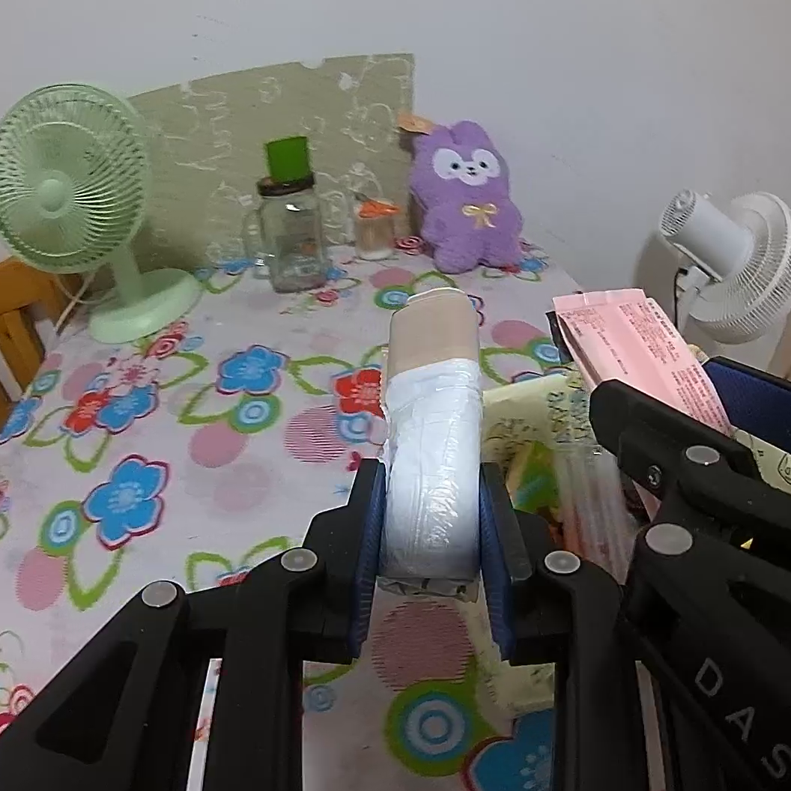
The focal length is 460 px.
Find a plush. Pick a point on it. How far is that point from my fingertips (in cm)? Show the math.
Where the fingertips would meet: pixel (423, 474), depth ≈ 13.1 cm
Plush: pixel (458, 170), depth ≈ 56.1 cm
Ahead = object depth - fingertip depth = 56.1 - 13.1 = 43.0 cm
Right of the fingertips ≈ 4.4 cm
Down from the fingertips ≈ -27.1 cm
Total distance = √(ahead² + right² + down²) = √(43.0² + 4.4² + (-27.1)²) = 51.0 cm
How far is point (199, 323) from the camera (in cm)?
50.3
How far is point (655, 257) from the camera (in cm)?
83.4
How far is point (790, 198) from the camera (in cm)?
81.8
